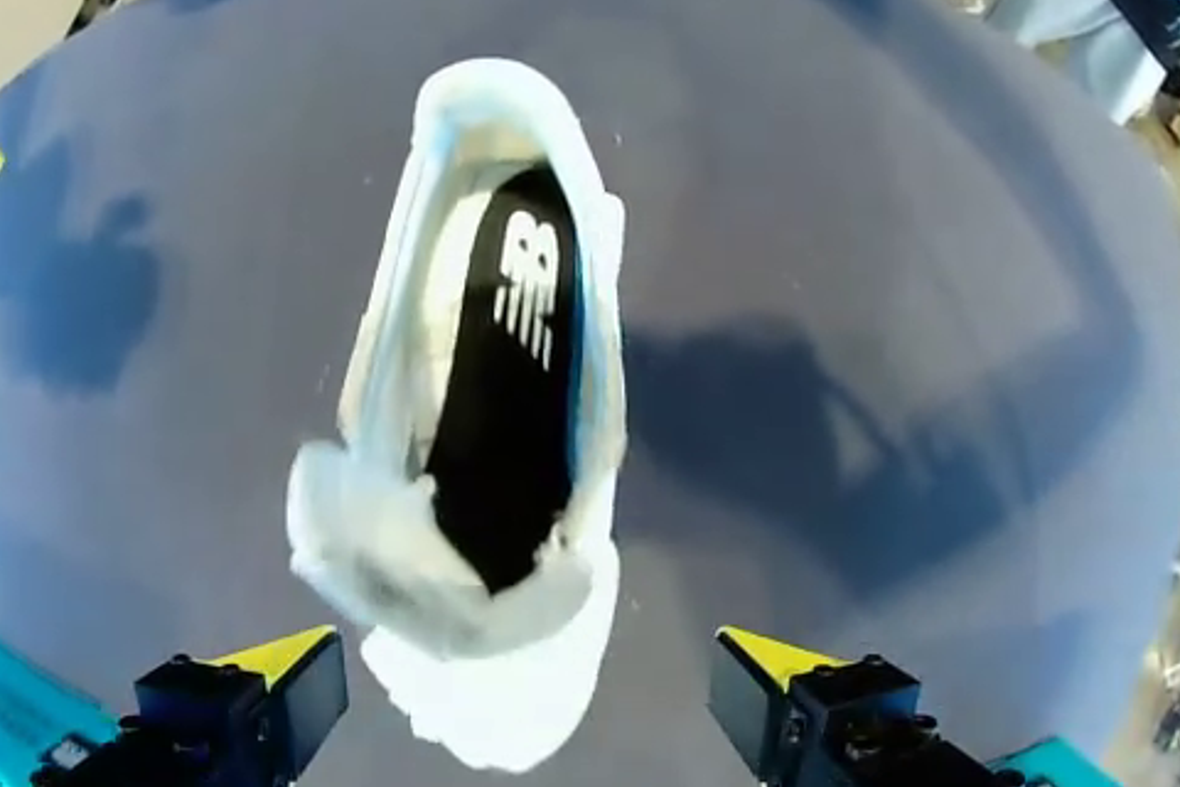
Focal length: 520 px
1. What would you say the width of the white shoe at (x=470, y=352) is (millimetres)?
85 millimetres
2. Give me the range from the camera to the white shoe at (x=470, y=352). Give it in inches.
7.8 inches
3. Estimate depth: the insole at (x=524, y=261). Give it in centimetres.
19.2 centimetres
